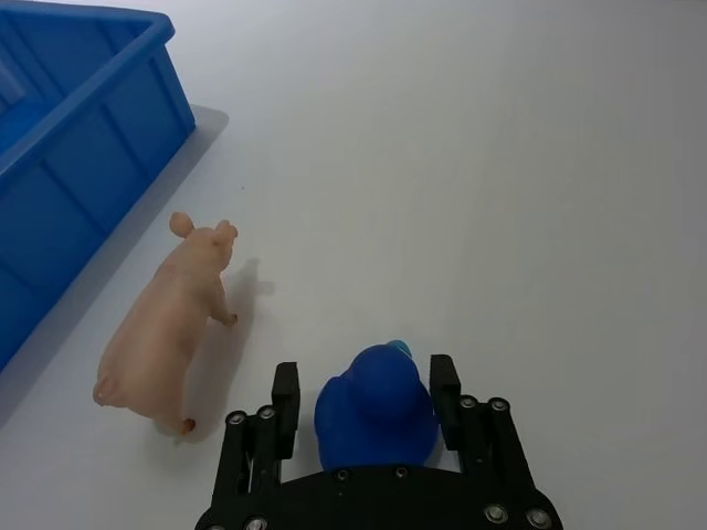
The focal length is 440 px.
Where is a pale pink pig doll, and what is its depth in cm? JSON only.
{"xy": [166, 326], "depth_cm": 16.2}
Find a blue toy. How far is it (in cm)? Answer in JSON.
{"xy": [372, 409], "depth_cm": 15.2}
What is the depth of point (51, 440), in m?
0.186
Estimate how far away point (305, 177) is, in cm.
27.3
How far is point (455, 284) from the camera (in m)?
0.218
